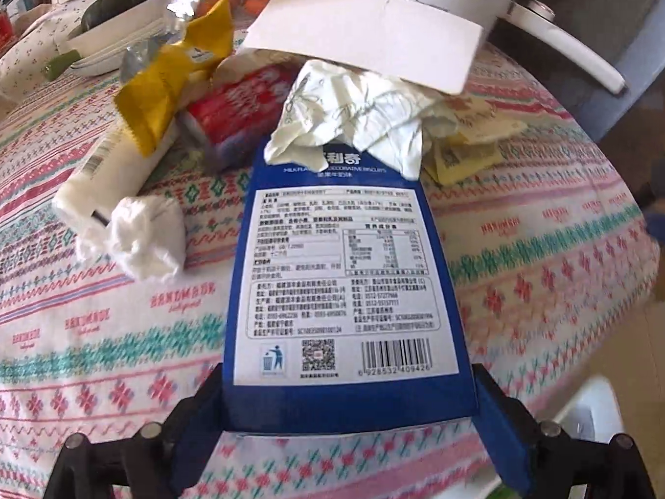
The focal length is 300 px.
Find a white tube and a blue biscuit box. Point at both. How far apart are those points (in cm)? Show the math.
White tube: pixel (112, 170), depth ≈ 12.2 cm
Blue biscuit box: pixel (345, 292), depth ≈ 12.7 cm
Difference across the image ≈ 14.9 cm
Depth difference = 12.7 − 12.2 = 0.5 cm
Total distance = √(difference across the image² + depth difference²) = √(14.9² + 0.5²) = 14.9 cm
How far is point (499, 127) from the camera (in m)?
0.19
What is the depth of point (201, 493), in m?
0.12
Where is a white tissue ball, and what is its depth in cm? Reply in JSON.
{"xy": [147, 236], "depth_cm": 13.0}
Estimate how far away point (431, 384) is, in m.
0.11
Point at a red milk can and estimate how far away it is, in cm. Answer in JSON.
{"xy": [240, 111], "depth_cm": 14.9}
